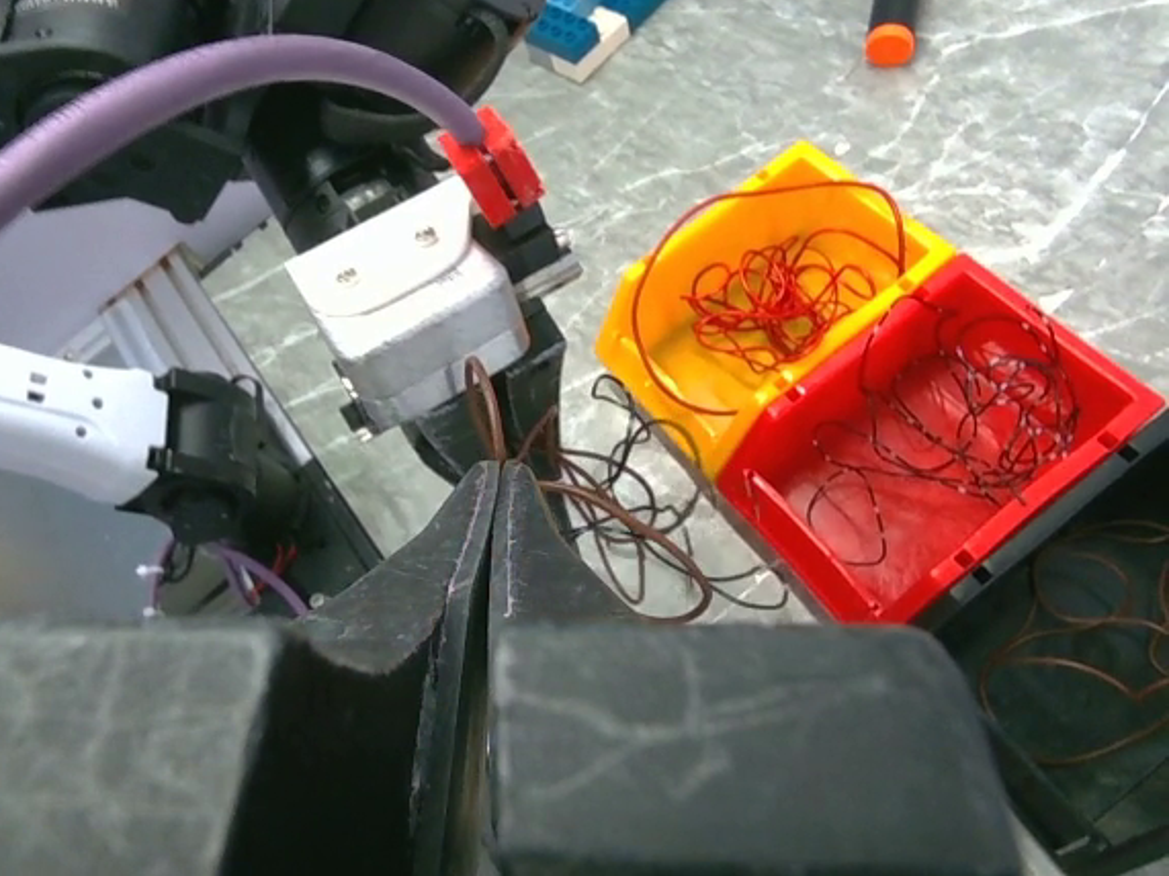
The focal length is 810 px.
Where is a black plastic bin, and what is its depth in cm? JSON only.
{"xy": [1098, 811], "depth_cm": 37.2}
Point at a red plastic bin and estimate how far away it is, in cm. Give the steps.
Pixel: (938, 529)
Endpoints: (785, 560), (1063, 327)
Apparent size = √((1063 - 785)² + (560 - 327)²) = 363 px
Actual size ≈ 18.2 cm
Depth = focal length × actual size / apparent size = 810 × 18.2 / 363 = 40.6 cm
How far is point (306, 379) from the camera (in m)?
0.627
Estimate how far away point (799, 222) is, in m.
0.508
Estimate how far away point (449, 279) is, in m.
0.177
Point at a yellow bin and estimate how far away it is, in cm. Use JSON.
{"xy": [715, 381], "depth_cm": 52.2}
